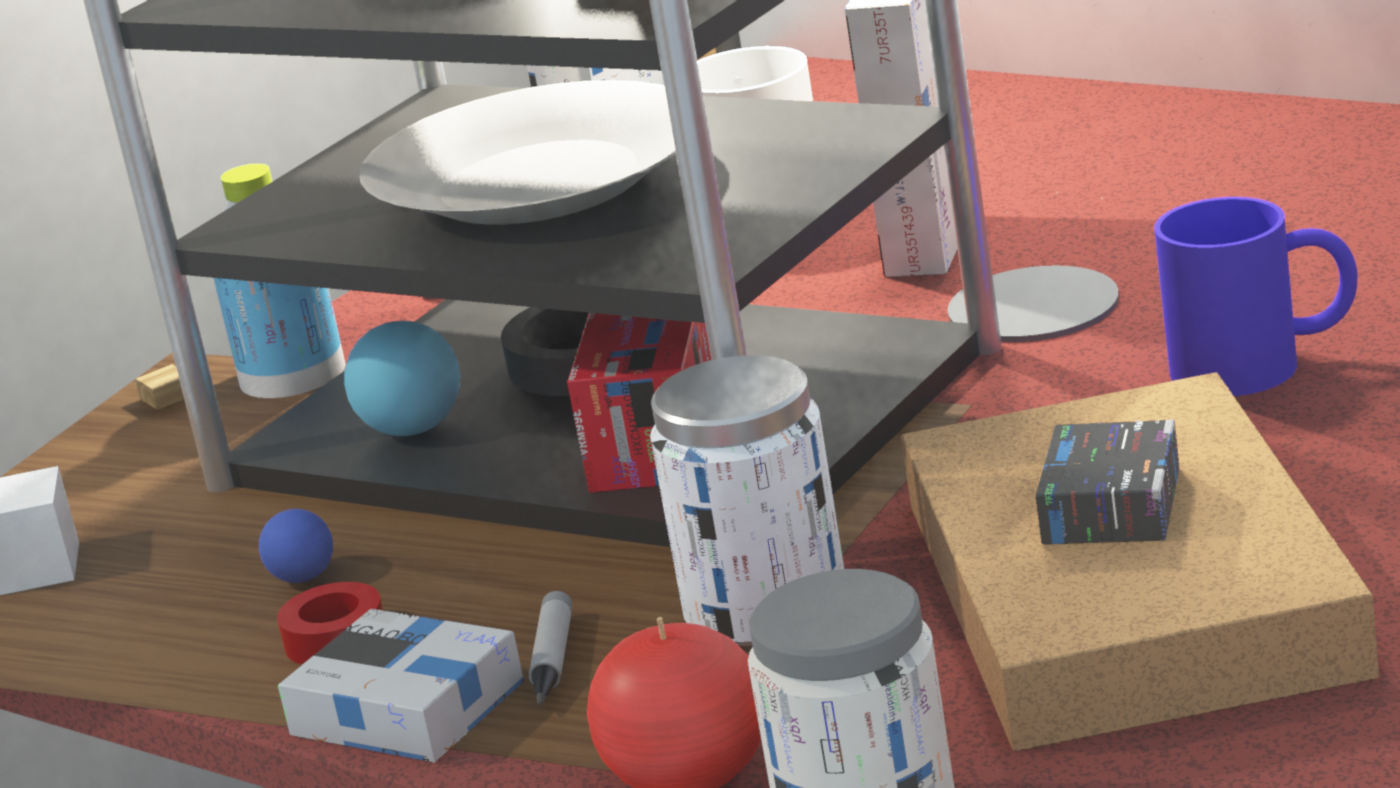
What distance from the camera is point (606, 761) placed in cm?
136.6

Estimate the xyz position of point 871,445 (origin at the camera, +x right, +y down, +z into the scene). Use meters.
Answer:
(0.094, 0.028, 1.666)

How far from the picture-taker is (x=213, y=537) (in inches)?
67.31

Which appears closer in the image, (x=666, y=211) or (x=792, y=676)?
(x=792, y=676)

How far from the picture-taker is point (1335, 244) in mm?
1656

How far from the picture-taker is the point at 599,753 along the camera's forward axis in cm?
137.2

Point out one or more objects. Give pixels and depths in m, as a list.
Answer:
- mug [1239, 291]: 1.639 m
- block [160, 387]: 1.886 m

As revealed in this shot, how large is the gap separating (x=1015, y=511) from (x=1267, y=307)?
24.7cm

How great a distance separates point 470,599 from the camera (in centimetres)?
159.1

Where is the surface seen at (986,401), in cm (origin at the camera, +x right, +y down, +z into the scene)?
(16.2, 0.4, 171.0)

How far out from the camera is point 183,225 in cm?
218.7

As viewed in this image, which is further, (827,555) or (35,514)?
(35,514)

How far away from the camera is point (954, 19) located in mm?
1685

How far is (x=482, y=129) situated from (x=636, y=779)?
1.753 ft

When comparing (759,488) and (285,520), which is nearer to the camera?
(759,488)

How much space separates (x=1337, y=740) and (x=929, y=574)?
0.265 metres

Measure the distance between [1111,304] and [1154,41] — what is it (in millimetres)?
388

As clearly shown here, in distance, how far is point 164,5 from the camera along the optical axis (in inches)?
65.60
